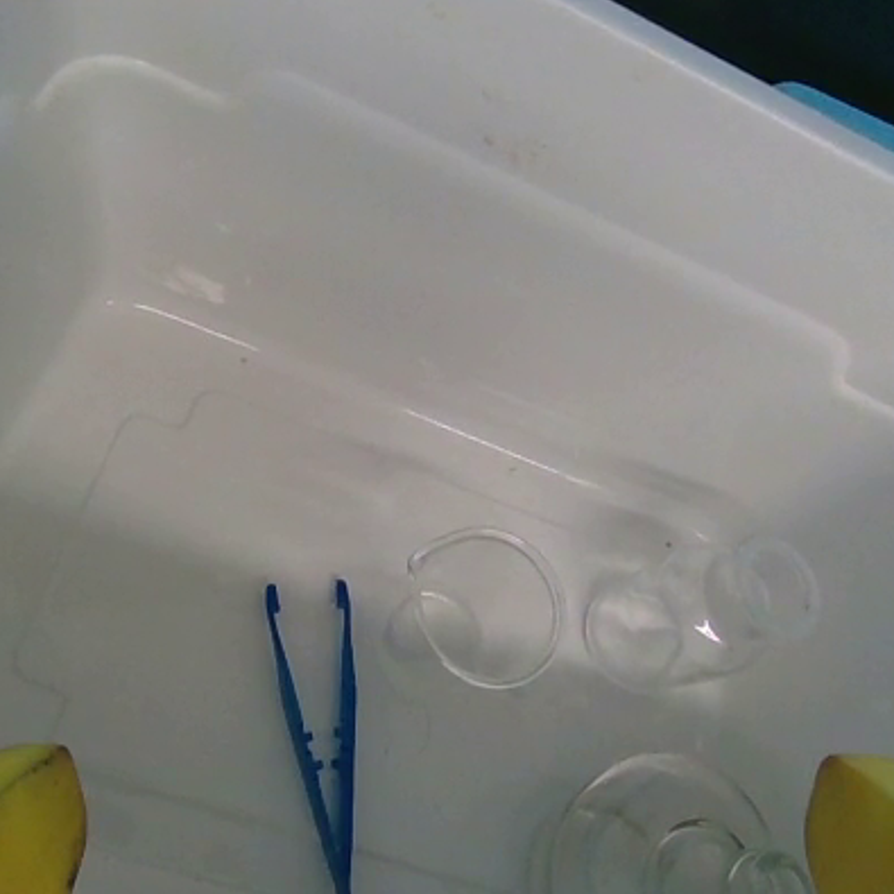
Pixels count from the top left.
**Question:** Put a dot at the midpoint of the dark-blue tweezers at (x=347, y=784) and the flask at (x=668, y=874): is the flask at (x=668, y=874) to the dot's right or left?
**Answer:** right

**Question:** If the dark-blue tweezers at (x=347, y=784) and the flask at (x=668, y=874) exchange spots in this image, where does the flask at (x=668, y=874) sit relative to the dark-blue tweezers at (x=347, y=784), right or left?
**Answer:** left

